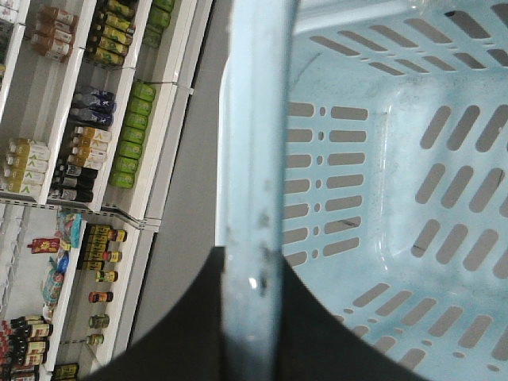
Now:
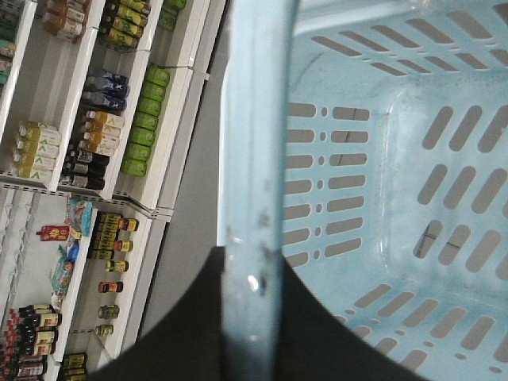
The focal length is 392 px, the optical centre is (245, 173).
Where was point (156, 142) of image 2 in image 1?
[143, 155]
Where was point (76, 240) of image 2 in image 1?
[66, 252]
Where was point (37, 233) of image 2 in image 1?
[28, 246]
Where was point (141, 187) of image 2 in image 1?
[129, 199]
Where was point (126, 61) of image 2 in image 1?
[113, 78]
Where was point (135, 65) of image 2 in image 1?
[121, 82]
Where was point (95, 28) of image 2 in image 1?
[82, 48]
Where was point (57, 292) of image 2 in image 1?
[48, 303]
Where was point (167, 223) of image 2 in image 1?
[155, 233]
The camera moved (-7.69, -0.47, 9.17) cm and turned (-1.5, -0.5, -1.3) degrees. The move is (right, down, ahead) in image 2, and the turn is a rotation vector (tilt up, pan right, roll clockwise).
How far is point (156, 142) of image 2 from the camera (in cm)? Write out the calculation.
Same point in image 1: (143, 155)
Lens distortion: small
Corrected for the turn = (143, 155) rotated by (1.5, 0.5, 1.3) degrees = (147, 142)
Parallax in x = 147 − 156 = -9 px, too small to triangulate
Depth ≈ 247.1 cm
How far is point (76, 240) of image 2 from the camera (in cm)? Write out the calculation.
Same point in image 1: (66, 252)
Lens distortion: small
Corrected for the turn = (66, 252) rotated by (1.5, 0.5, 1.3) degrees = (69, 237)
Parallax in x = 69 − 76 = -7 px, too small to triangulate
Depth ≈ 228.6 cm
